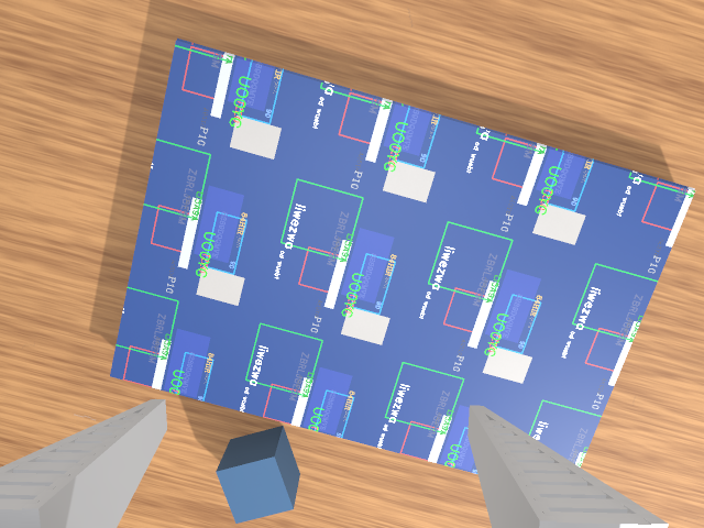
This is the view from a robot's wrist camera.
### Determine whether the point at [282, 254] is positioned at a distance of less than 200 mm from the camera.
No

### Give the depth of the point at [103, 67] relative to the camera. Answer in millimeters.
258 mm

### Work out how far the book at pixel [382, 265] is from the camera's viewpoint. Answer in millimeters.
258 mm

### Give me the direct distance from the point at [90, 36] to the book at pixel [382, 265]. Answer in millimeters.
168 mm

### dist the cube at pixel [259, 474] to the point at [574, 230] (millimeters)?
185 mm

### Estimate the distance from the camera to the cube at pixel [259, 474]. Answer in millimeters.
269 mm

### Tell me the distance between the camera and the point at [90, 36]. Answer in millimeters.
255 mm

